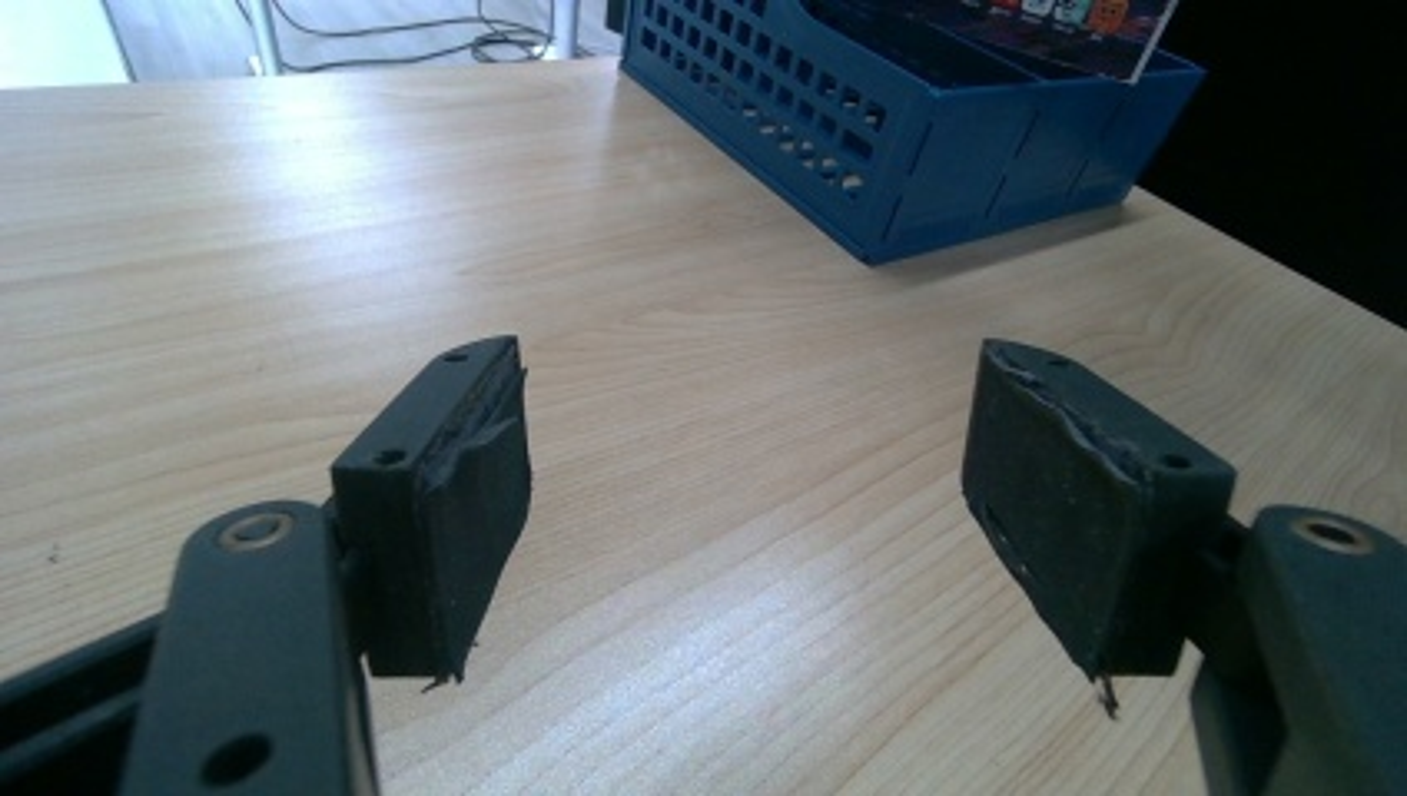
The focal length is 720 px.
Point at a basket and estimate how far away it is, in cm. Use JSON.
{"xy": [950, 157], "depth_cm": 33.6}
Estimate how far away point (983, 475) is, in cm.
10.3
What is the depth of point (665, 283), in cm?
31.7
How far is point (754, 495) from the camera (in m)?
0.238
